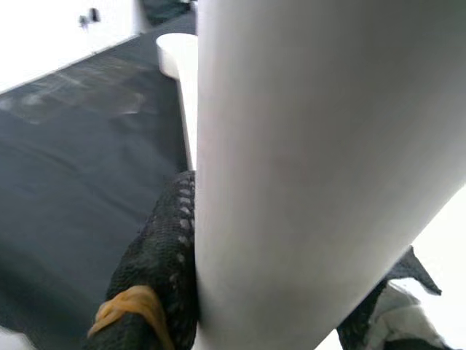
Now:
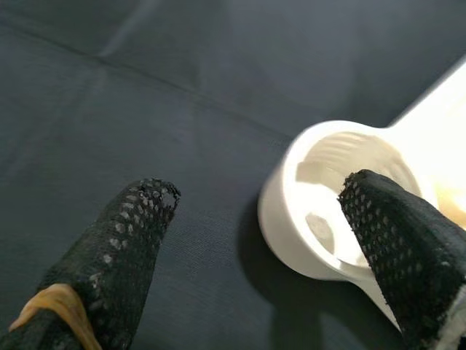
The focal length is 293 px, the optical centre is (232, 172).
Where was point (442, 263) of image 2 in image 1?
on the gripper
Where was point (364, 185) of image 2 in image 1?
on the gripper
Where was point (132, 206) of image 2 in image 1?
on the gripper
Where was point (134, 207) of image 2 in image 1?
on the gripper
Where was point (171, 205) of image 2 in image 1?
on the gripper
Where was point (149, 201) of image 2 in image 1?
on the gripper
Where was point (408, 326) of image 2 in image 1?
on the gripper
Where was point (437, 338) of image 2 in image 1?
on the gripper
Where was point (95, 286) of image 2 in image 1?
on the gripper
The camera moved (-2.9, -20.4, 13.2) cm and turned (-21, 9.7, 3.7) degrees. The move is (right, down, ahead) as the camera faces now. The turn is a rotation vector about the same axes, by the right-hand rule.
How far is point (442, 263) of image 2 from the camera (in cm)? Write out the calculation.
Match in image 1: it moves with the camera, so can't triangulate
Depth ~ 5.8 cm
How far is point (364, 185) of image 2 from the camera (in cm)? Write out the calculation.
Match in image 1: it moves with the camera, so can't triangulate
Depth ~ 8.4 cm
